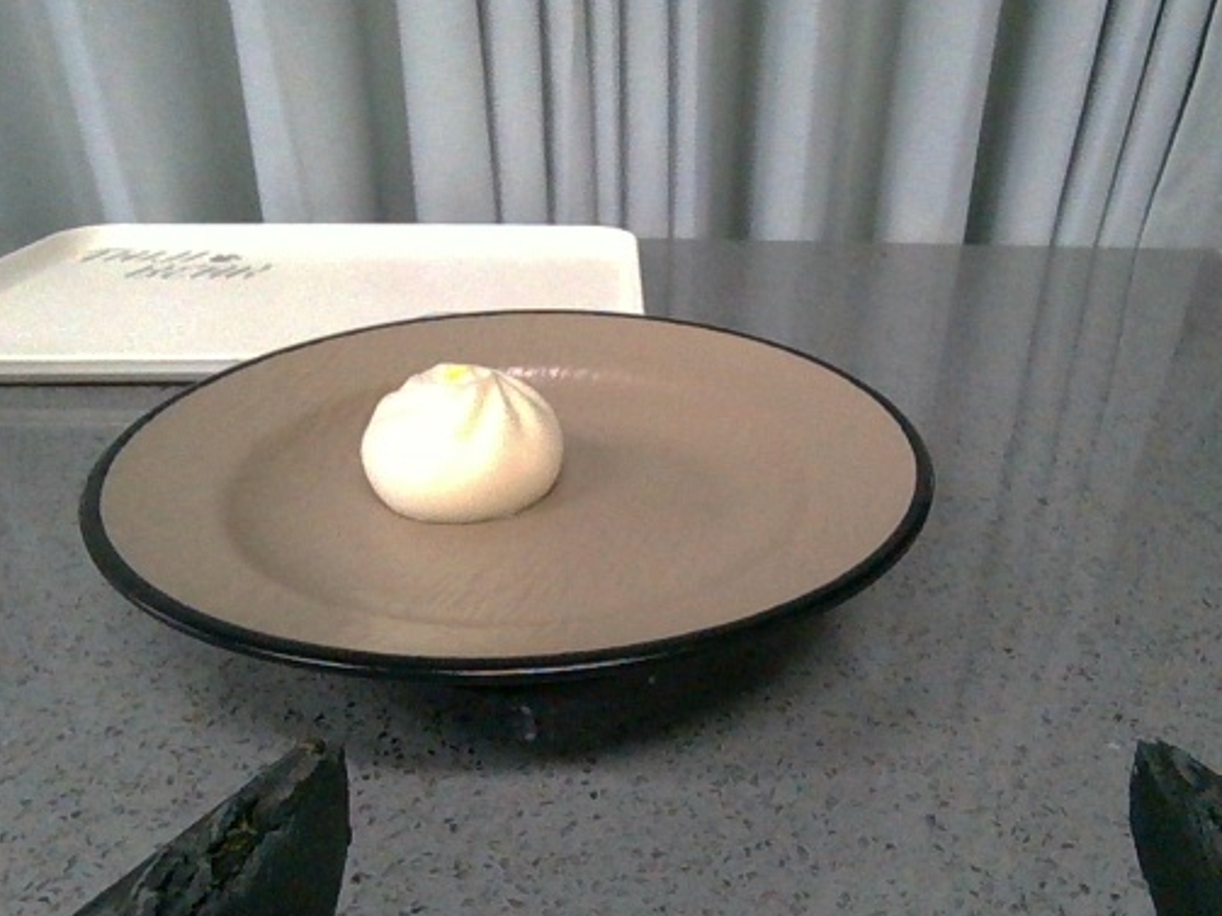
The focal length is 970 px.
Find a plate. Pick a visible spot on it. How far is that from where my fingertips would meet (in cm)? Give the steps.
Where the fingertips would meet: pixel (715, 770), depth: about 10.0 cm
Plate: pixel (739, 487), depth: about 29.3 cm
Ahead = object depth - fingertip depth = 29.3 - 10.0 = 19.3 cm
Right of the fingertips: about 2.2 cm
Down from the fingertips: about -4.3 cm
Straight-line distance = sqrt(ahead^2 + right^2 + down^2) = sqrt(19.3^2 + 2.2^2 + (-4.3)^2) = 19.9 cm
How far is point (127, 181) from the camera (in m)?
0.68
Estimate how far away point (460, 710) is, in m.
0.24
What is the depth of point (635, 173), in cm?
67.8
